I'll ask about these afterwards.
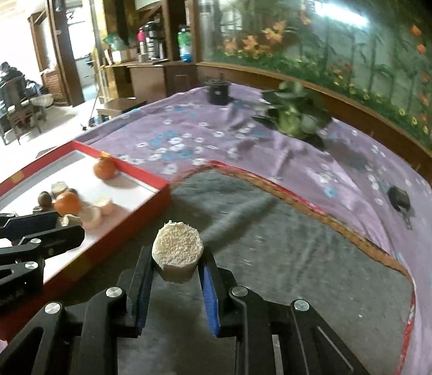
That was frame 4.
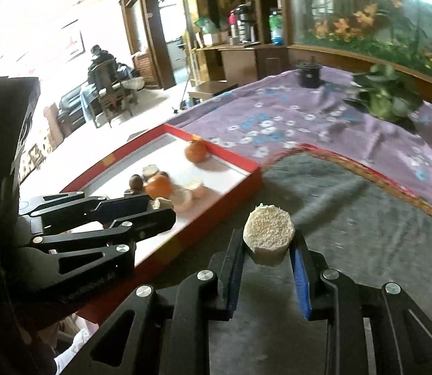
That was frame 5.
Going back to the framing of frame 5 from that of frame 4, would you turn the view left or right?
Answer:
left
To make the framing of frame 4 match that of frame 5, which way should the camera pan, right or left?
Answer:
left
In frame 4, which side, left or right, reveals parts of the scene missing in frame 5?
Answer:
right
